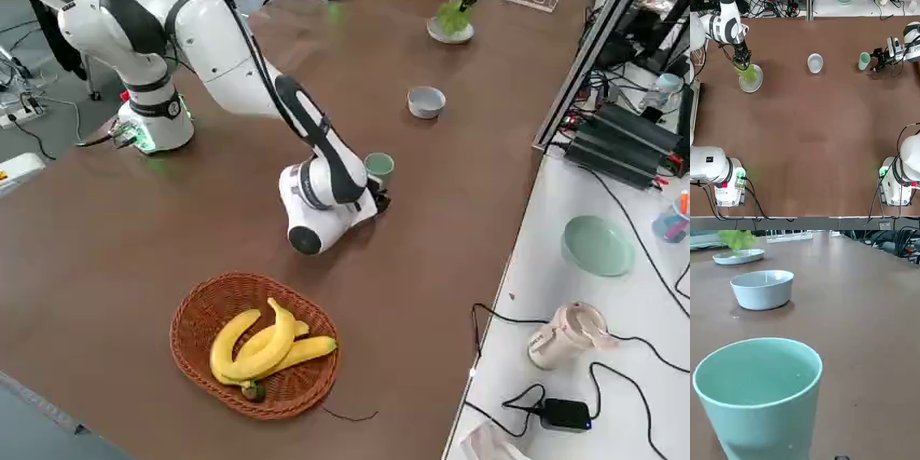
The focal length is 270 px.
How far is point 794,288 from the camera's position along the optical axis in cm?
59.9

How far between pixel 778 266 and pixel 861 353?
56.6 centimetres

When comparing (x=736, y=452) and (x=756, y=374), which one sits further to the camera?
(x=756, y=374)

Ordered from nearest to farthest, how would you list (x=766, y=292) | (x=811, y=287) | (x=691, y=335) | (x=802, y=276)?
1. (x=691, y=335)
2. (x=766, y=292)
3. (x=811, y=287)
4. (x=802, y=276)

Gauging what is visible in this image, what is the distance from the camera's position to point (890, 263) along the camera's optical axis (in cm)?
76.1

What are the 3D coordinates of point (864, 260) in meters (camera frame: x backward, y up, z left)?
(-0.811, 0.242, -0.169)

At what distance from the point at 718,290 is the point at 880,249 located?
0.628 m

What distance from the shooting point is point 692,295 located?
59.0cm

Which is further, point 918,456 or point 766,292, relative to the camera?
point 766,292

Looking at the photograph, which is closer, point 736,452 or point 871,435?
point 736,452

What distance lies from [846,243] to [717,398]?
3.498 ft

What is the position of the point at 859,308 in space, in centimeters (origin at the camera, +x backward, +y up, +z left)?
(-46.9, 6.1, -9.0)

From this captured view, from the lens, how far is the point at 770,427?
0.134 meters

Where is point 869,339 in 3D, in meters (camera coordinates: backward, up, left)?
(-0.366, 0.007, -0.084)

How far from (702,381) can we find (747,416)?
1.84 inches

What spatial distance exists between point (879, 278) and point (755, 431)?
1.851 feet

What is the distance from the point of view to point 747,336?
38.5 cm

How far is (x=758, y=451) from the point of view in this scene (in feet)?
0.475

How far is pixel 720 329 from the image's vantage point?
16.24 inches

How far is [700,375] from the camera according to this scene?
15.5cm

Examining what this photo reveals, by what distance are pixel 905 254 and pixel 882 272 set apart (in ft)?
0.761

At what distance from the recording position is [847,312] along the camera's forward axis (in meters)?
0.455

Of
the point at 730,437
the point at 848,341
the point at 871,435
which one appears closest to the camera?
the point at 730,437
